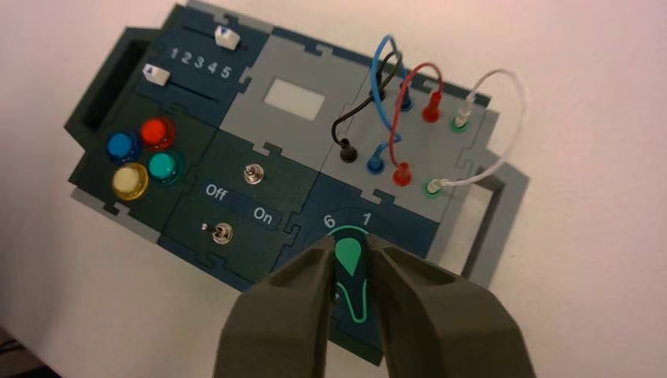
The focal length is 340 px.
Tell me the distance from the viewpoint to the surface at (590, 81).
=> 13.0 inches or so.
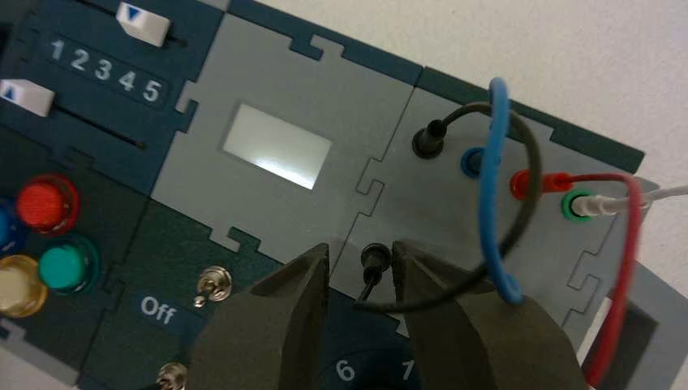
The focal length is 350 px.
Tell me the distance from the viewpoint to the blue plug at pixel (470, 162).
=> 5.8 inches or so.
